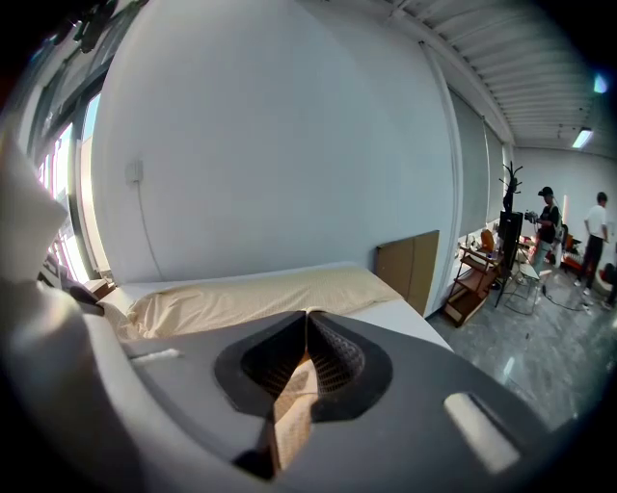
Input: I need the depth offset of pixel (x=318, y=250) relative to pixel (x=203, y=193), please. Round it. Tell me briefly.
Output: Depth difference is 18 cm.
Input: i need the depth for pixel (x=254, y=219)
Round it. Tell me briefly.
Output: Roughly 55 cm from the viewpoint.
Input: Please compare pixel (x=423, y=251) and pixel (x=375, y=130) and say which is nearer to the camera. Tell me briefly.
Output: Pretty sure it's pixel (x=375, y=130).
Input: Estimate the distance that separates pixel (x=254, y=219) and pixel (x=423, y=251). Round it. Tell me briefly.
Output: Just about 103 cm.
